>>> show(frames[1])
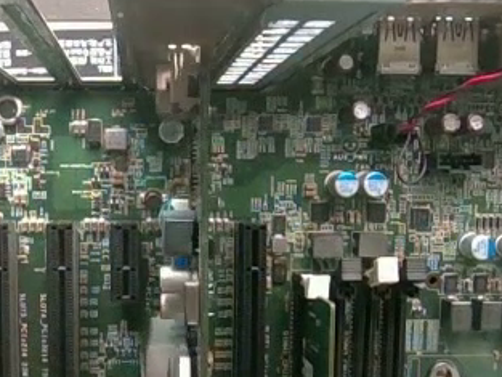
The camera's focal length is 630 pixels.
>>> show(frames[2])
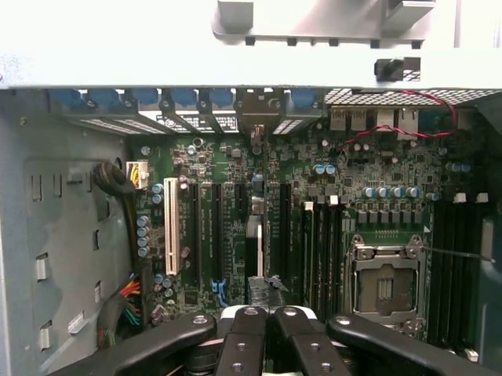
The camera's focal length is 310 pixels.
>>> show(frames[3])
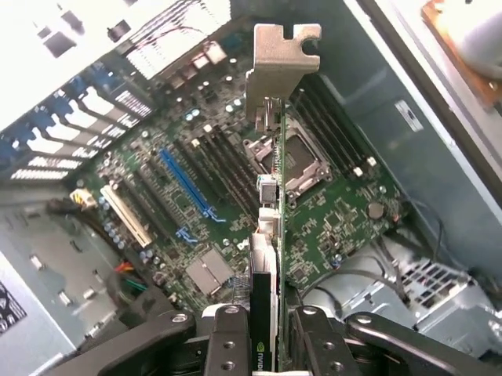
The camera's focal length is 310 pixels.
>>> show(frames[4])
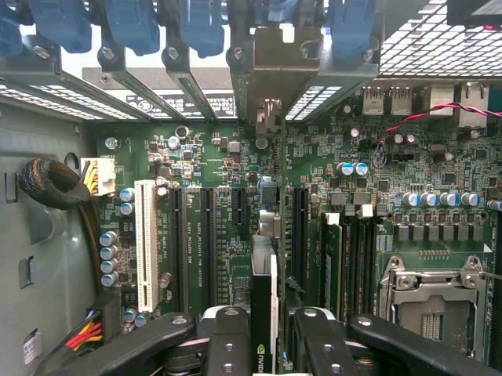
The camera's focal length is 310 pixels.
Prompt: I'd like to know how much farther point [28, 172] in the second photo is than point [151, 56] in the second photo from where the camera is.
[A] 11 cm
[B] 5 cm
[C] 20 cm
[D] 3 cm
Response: D

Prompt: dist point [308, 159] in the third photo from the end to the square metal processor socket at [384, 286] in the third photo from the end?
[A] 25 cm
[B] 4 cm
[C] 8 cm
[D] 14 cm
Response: D

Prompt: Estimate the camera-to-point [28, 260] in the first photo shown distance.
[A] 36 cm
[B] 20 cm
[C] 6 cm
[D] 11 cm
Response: B

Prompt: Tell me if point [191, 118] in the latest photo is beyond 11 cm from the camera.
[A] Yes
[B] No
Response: A

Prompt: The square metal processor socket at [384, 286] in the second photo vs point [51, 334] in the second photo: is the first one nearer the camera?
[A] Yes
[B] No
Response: B

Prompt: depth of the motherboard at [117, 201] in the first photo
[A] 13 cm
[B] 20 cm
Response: B

